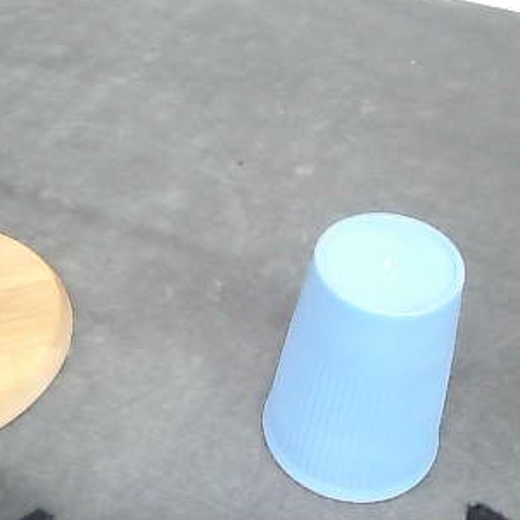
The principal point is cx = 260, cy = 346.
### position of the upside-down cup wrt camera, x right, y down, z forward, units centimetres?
(4.0, 0.8, 29.4)

